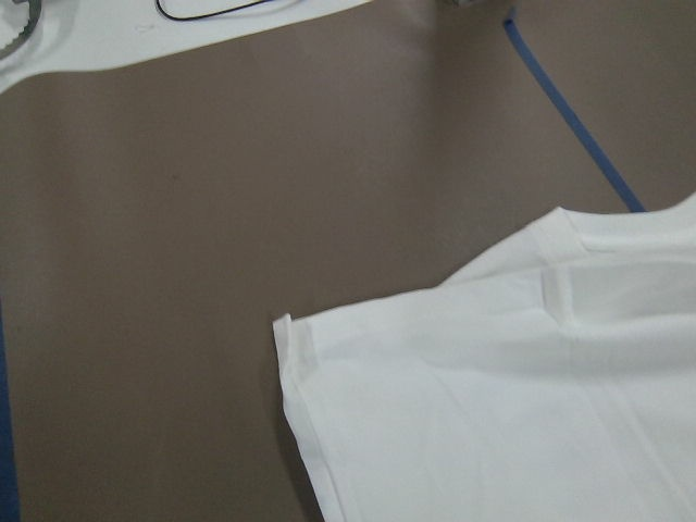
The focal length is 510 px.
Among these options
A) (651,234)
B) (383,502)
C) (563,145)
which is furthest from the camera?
(563,145)

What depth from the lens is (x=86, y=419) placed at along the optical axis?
0.272 m

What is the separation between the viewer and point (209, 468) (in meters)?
0.261

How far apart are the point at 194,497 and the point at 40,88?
0.305m

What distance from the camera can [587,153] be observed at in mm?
349

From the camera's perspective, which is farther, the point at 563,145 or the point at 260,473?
the point at 563,145

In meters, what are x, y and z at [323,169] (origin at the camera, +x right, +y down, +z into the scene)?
(-0.017, -0.064, 0.343)

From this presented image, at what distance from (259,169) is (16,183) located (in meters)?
0.161

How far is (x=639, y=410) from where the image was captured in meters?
0.273

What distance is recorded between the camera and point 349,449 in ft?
0.864

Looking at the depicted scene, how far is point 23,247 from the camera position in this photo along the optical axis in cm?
31.6

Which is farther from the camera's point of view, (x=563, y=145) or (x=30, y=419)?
(x=563, y=145)

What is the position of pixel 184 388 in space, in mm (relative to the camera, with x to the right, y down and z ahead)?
(-90, 69, 279)

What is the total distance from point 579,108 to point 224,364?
11.94 inches

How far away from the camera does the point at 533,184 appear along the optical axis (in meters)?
0.338

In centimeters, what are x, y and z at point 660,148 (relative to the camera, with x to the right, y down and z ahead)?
(21.8, -8.1, 35.2)

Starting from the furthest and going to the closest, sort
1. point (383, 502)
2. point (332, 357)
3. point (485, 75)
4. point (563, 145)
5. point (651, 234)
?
point (485, 75) > point (563, 145) > point (651, 234) > point (332, 357) > point (383, 502)

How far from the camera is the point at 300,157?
34.7 cm

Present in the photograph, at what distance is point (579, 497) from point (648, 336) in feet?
0.334

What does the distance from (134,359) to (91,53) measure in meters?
0.397

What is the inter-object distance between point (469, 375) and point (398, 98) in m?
0.206

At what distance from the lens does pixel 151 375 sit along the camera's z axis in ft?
0.925
